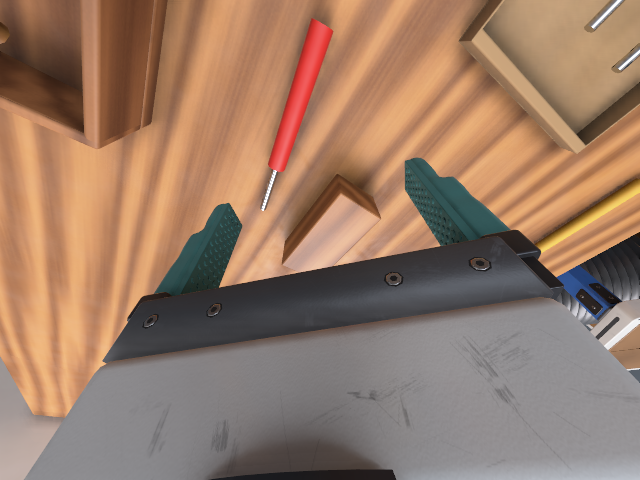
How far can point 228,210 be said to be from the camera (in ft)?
0.48

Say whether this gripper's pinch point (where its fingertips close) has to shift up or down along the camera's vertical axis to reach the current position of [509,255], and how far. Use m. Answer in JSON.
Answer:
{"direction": "down", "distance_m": 0.032}

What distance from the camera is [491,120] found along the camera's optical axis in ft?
0.81

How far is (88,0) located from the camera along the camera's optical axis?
0.425 ft

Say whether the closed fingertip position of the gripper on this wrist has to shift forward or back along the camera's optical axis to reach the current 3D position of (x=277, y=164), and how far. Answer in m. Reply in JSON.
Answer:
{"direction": "forward", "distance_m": 0.104}

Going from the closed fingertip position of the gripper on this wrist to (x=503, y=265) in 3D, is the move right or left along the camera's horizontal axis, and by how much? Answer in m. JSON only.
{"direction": "right", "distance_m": 0.046}

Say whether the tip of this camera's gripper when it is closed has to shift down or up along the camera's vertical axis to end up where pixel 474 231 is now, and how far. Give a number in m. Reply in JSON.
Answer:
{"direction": "down", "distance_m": 0.025}

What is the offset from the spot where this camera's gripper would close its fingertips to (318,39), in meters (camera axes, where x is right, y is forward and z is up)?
(0.001, 0.038, 0.134)

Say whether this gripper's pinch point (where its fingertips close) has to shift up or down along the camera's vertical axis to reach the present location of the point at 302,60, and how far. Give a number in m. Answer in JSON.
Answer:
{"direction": "up", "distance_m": 0.125}

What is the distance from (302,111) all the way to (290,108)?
0.01 m

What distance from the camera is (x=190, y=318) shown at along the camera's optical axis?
0.07m

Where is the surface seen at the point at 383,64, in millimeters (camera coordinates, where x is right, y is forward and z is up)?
(59, 215, 162)

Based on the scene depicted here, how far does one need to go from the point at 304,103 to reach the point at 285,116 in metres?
0.02

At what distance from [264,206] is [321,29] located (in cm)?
18.0

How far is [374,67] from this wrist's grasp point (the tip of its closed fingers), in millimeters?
157

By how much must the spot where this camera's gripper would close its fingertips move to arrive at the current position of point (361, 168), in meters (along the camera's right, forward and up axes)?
(0.052, 0.129, 0.057)

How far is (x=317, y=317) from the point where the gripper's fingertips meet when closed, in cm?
10.5

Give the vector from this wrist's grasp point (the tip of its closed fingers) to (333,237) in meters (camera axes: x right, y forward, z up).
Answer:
(0.019, 0.131, -0.025)

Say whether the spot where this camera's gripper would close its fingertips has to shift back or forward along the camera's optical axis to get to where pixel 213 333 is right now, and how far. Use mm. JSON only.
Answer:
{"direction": "back", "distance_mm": 90}

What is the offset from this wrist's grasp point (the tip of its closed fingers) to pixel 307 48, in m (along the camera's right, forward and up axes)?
(-0.008, 0.043, 0.131)
